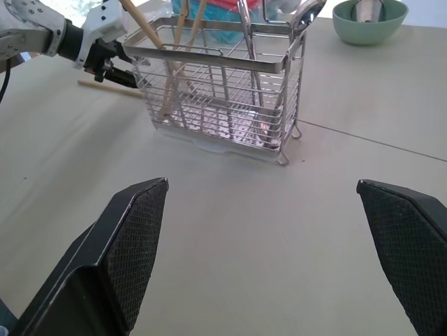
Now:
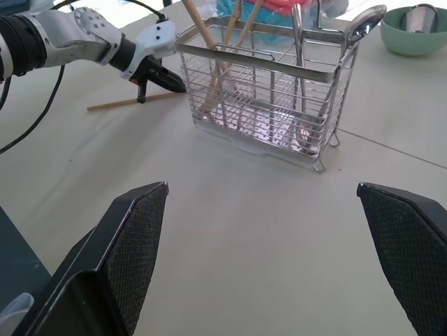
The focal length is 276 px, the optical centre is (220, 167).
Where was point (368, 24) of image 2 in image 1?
[312, 13]
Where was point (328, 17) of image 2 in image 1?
[284, 13]
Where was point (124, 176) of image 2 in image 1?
[84, 189]
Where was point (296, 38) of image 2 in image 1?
[245, 32]
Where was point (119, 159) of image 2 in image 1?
[79, 172]
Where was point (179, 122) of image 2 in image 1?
[140, 128]
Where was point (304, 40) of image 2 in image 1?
[254, 33]
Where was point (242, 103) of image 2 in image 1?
[201, 103]
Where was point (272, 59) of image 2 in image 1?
[221, 54]
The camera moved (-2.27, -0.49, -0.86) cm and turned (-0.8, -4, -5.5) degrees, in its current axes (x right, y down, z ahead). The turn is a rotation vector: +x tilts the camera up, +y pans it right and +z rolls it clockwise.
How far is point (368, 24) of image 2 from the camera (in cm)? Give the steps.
Same point in image 1: (312, 13)
Lens distortion: small
Without the rotation = (312, 13) rotated by (0.8, 4, 5.5) degrees = (350, 14)
Shift in x = 350 - 368 = -18 px
Pixels from centre = 350 - 220 = 130 px
Depth = (focal length * move right - pixels from centre * move ahead) / shift = (276 * (-2.27) - 130 * (-0.86)) / (-18) = (-626.52 - (-111.8)) / (-18) = -514.72 / (-18) = 28.6 cm
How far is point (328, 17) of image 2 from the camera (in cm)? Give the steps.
Same point in image 1: (284, 13)
Lens distortion: small
Without the rotation = (284, 13) rotated by (0.8, 4, 5.5) degrees = (320, 13)
Shift in x = 320 - 328 = -8 px, too small to triangulate
Depth by eye ≈ 64.1 cm
